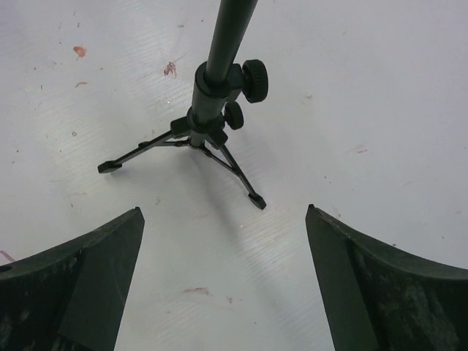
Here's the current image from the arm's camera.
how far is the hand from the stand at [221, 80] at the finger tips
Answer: 6.7 cm
